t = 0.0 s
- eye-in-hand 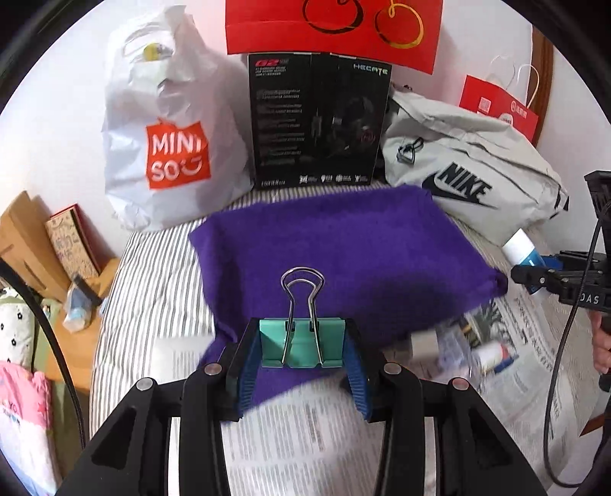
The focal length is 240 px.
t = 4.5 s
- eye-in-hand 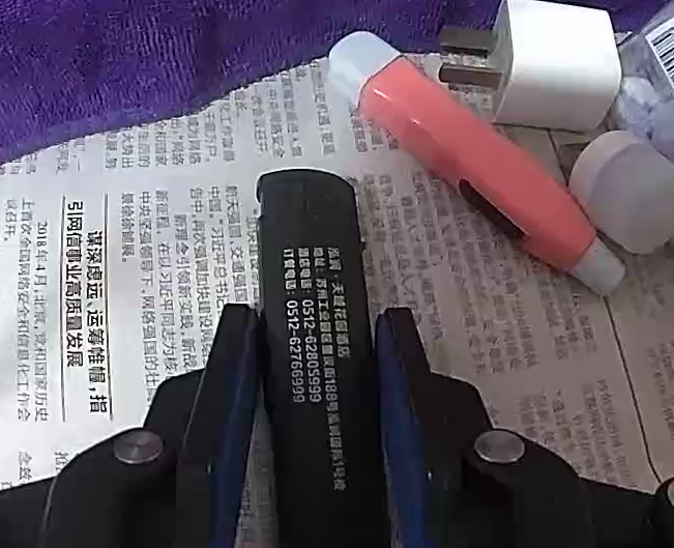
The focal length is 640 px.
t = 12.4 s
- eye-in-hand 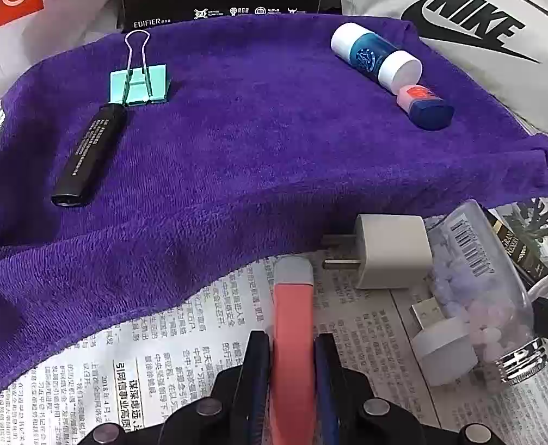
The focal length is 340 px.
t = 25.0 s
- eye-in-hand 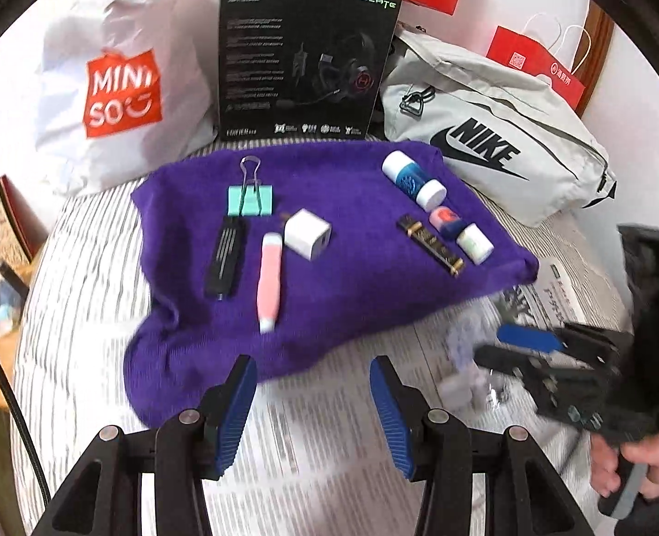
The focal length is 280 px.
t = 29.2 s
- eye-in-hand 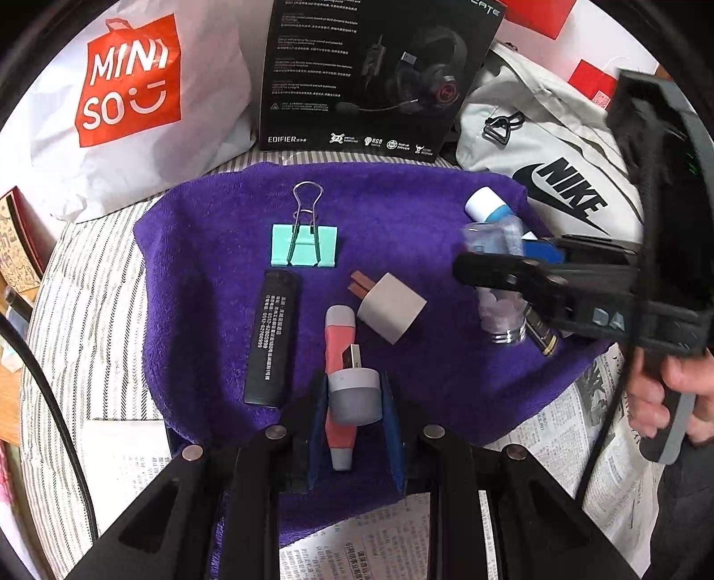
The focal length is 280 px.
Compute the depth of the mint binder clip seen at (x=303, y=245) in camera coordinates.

17.2 centimetres or so.

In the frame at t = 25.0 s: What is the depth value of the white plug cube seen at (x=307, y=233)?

It's 22.0 centimetres away.

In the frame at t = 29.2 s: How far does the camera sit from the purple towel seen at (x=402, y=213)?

Roughly 22.9 centimetres from the viewpoint.

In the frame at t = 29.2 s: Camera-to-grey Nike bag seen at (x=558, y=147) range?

That's 22.7 centimetres.

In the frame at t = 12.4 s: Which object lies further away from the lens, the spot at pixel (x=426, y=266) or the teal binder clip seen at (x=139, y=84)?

My answer is the teal binder clip seen at (x=139, y=84).

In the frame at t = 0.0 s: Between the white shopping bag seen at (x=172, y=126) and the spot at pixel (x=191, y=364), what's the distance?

Somewhere around 25.7 centimetres.

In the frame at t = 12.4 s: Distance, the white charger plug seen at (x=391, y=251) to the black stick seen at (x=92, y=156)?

Roughly 15.9 centimetres in a straight line.

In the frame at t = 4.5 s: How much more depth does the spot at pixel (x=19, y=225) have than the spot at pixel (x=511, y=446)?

5.1 centimetres.

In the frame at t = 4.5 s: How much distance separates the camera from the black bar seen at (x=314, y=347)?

I'd say 11.6 centimetres.

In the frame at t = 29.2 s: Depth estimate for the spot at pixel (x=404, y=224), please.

About 22.2 centimetres.

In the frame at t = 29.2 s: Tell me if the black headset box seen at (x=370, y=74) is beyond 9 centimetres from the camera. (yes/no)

yes

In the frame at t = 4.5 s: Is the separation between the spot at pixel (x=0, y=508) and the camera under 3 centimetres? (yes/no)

no

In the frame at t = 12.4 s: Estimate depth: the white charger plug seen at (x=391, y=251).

12.4 centimetres, roughly.

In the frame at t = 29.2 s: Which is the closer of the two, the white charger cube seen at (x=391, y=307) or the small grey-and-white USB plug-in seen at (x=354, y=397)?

The small grey-and-white USB plug-in is in front.

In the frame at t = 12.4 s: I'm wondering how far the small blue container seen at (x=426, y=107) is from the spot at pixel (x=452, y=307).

It comes to 14.0 centimetres.

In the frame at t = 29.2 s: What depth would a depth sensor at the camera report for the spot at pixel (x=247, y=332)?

Approximately 14.6 centimetres.

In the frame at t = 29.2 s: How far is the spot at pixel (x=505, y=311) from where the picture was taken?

Depth: 15.1 centimetres.

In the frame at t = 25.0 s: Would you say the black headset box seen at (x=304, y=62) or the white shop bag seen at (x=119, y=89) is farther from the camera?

The farther one is the black headset box.

